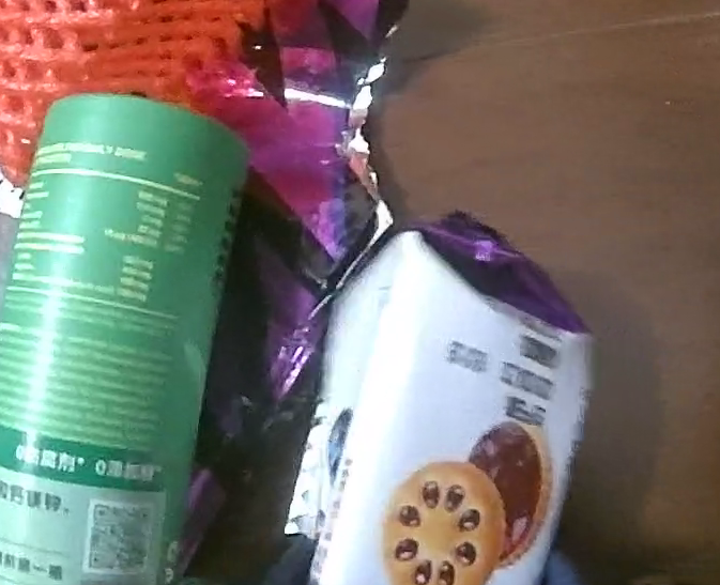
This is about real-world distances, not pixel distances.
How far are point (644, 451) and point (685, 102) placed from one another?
0.092 m

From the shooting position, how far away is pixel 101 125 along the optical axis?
146mm

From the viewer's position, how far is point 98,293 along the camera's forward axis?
14.0 centimetres

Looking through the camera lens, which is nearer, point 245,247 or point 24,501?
point 24,501

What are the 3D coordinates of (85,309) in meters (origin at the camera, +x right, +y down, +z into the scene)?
(-0.051, 0.002, 0.140)

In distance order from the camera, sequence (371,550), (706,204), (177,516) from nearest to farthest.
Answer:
(371,550) < (177,516) < (706,204)

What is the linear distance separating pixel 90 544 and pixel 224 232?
0.212ft

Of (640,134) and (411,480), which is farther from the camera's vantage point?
(640,134)

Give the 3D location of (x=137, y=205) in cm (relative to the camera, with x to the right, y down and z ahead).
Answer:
(-4.1, -1.6, 14.3)

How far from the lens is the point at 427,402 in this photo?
0.123 metres

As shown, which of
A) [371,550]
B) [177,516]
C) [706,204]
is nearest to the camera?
[371,550]

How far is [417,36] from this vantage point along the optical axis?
20.9 cm

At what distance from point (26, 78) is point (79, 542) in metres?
0.097

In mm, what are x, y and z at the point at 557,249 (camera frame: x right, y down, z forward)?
(47, -11, 187)

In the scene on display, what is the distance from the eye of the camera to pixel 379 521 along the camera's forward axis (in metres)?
0.117

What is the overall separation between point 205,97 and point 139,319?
5.1cm

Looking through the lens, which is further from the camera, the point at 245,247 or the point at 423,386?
the point at 245,247

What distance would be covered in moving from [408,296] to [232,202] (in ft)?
0.152

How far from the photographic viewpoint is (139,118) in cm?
14.6

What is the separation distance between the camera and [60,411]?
138 millimetres

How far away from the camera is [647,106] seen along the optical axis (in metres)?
0.193

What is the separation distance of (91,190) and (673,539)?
144mm

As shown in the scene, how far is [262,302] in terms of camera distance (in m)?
0.169
